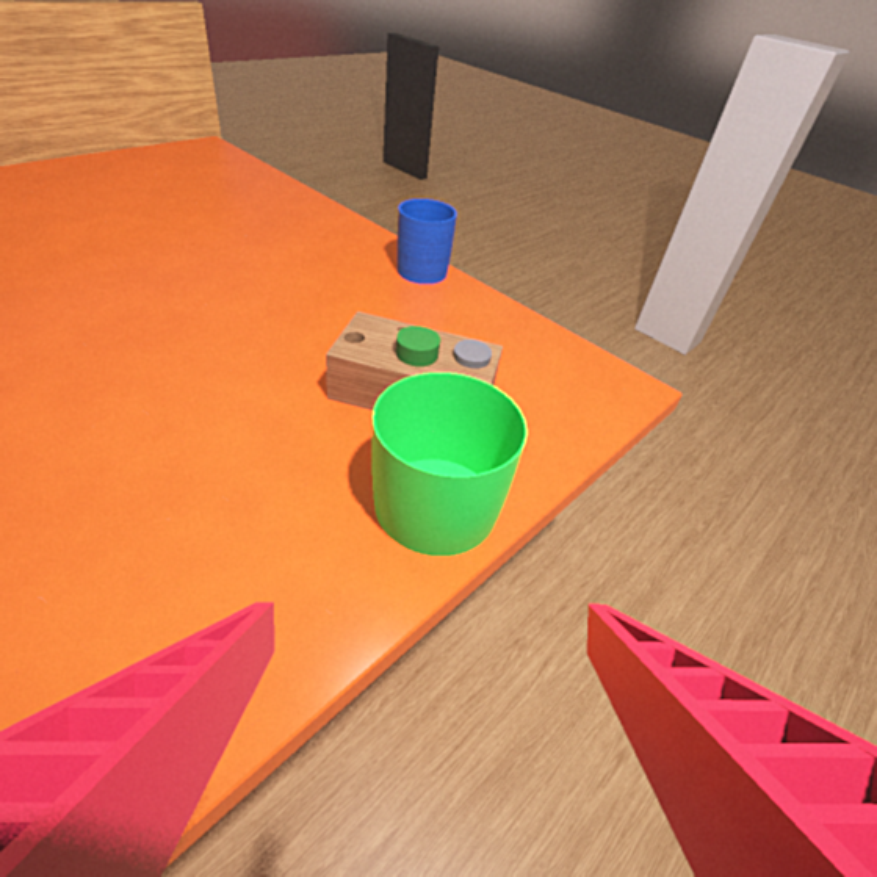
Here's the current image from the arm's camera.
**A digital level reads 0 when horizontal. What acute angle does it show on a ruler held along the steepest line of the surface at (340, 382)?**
90°

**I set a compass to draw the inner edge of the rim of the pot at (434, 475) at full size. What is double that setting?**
125 mm

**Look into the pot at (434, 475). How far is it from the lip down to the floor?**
108 mm

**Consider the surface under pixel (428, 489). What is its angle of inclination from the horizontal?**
90°

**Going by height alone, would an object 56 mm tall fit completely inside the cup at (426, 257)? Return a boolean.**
true

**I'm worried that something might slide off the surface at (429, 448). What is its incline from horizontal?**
85°

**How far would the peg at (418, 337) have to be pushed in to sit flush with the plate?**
21 mm

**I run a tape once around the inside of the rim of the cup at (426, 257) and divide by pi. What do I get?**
78 mm

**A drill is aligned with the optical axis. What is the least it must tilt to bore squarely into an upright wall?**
43°

